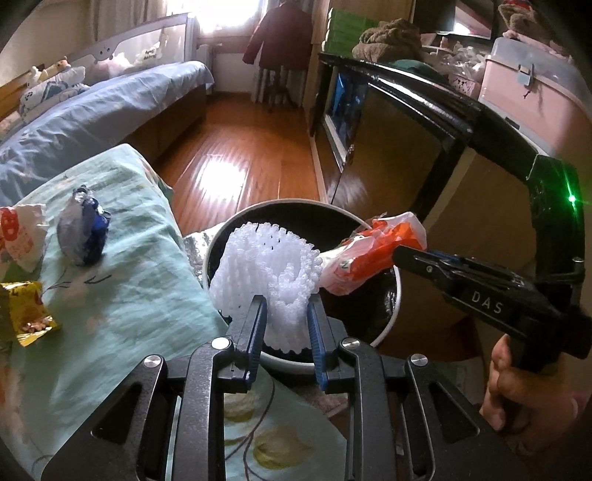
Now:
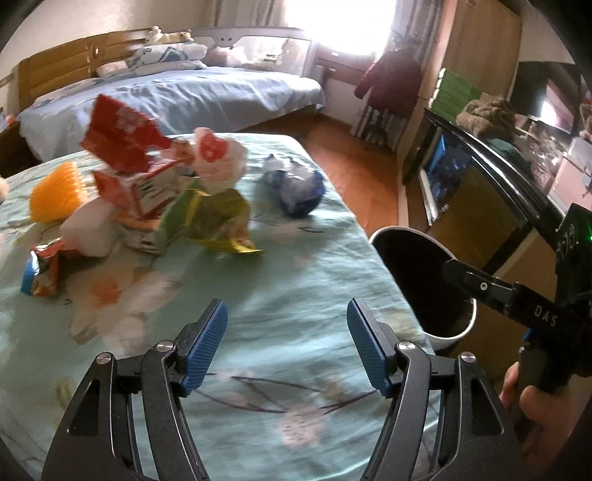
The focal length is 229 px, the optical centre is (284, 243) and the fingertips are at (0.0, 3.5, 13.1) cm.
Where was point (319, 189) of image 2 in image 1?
[96, 223]
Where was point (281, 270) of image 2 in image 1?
[77, 341]
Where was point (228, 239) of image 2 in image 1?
[15, 335]
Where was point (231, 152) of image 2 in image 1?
[21, 222]
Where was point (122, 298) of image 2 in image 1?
out of view
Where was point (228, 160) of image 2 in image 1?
[22, 231]
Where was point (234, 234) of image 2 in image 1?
[19, 326]
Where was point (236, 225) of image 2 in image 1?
[18, 316]
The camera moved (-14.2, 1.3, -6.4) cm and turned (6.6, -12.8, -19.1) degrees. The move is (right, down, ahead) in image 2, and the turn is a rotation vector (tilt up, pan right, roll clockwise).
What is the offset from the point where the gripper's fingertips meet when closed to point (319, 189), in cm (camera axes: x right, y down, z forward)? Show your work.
Same point in image 1: (96, 223)
Lens distortion: too large to triangulate
Estimated depth ≈ 23.0 cm
Right of the camera ≈ 3.5 cm
Down from the camera ≈ -5.6 cm
Offset = (right, down, depth) - fingertips = (3.5, -5.6, 23.0) - (0.0, 3.5, 13.1) = (3.5, -9.1, 9.9) cm
Between the fingers? no
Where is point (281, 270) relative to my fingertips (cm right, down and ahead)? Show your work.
Same point in image 1: (77, 341)
Lens distortion: too large to triangulate
Estimated depth ≈ 19.1 cm
Right of the camera = (x - centre x) * depth / focal length = (281 - 284) * 19.1 / 229 = -0.3 cm
Down from the camera = (y - centre y) * depth / focal length = (270 - 243) * 19.1 / 229 = 2.3 cm
Offset = (right, down, depth) - fingertips = (-0.3, 2.3, 19.1) - (0.0, 3.5, 13.1) = (-0.3, -1.2, 6.0) cm
Between the fingers? no
